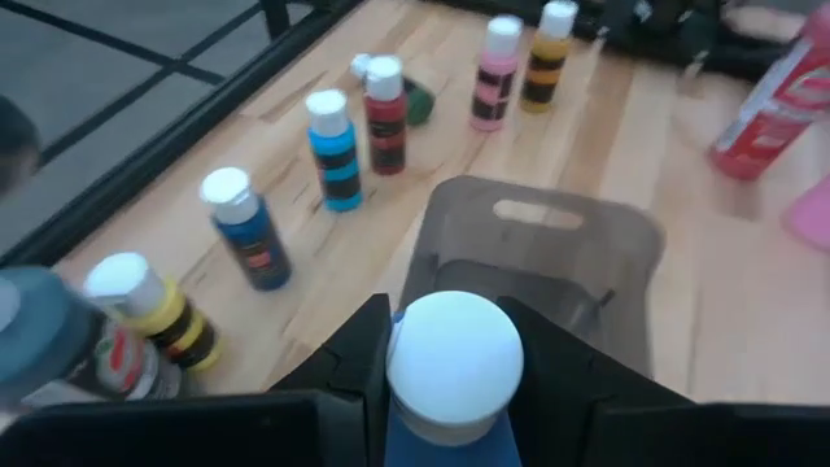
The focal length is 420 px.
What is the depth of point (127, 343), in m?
0.188
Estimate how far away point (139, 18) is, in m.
2.139
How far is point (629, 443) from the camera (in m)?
0.055
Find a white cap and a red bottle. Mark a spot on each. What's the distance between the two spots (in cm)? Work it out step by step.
White cap: at (228, 195), depth ≈ 23.4 cm
Red bottle: at (384, 99), depth ≈ 31.5 cm
Difference across the image ≈ 11.4 cm
Depth difference = 31.5 - 23.4 = 8.1 cm
Distance = sqrt(difference across the image^2 + depth difference^2) = sqrt(11.4^2 + 8.1^2) = 14.0 cm
